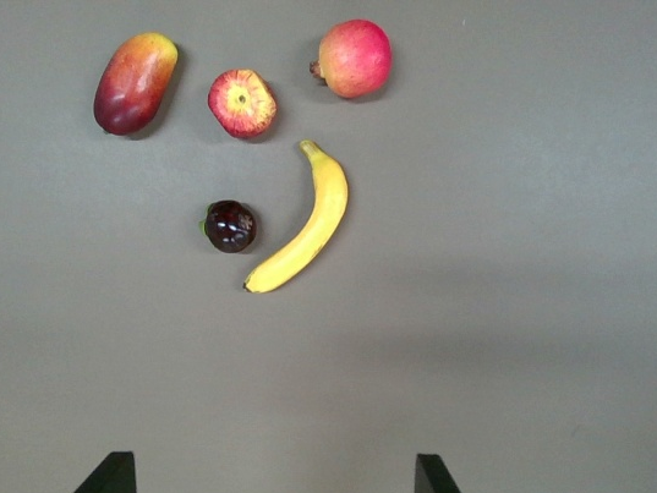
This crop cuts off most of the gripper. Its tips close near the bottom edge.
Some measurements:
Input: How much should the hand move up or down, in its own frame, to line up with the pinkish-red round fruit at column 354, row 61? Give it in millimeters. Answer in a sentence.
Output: The up/down move of the end effector in its own frame that lines it up with the pinkish-red round fruit at column 354, row 61 is 275mm up.
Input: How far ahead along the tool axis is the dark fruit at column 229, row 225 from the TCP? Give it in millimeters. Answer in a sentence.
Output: In the gripper's forward direction, the gap from the tips to the dark fruit at column 229, row 225 measures 382mm.
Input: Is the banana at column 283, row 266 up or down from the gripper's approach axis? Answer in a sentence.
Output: To aim directly at the banana at column 283, row 266, the end effector must shift, in its own frame, up.
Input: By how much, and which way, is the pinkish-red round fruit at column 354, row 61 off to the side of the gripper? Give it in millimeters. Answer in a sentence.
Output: The sideways correction needed to align the end effector with the pinkish-red round fruit at column 354, row 61 is 60mm right.
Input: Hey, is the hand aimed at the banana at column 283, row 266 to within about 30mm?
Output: no
